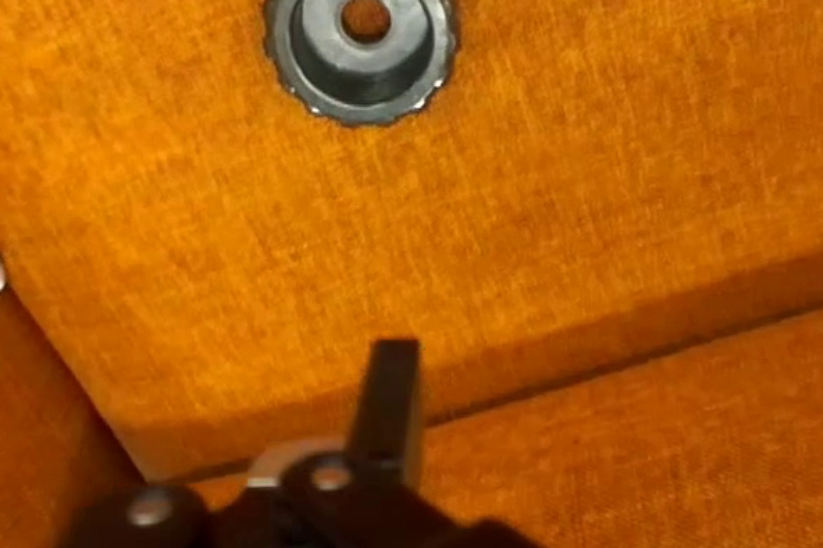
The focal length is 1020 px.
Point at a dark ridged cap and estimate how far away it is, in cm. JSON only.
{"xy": [359, 67], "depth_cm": 33.3}
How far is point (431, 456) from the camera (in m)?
0.40
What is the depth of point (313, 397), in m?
0.42
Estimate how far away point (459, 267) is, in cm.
38.4
